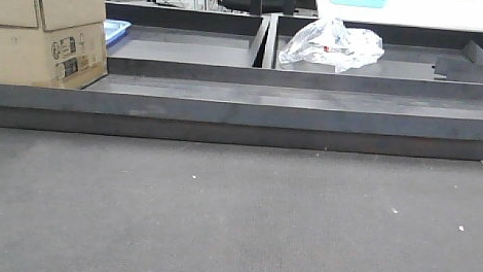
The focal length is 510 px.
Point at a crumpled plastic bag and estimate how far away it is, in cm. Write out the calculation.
Location: (333, 43)
Opposite edges: (291, 39), (383, 52)
Size in the image = √((383 - 291)² + (52 - 39)²) = 93 px
Real size ≈ 30.8 cm
Distance from the camera = focal length × real size / size in the image = 510 × 30.8 / 93 = 168.9 cm
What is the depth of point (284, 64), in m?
1.600
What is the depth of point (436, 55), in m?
1.859
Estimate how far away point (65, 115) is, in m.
0.853
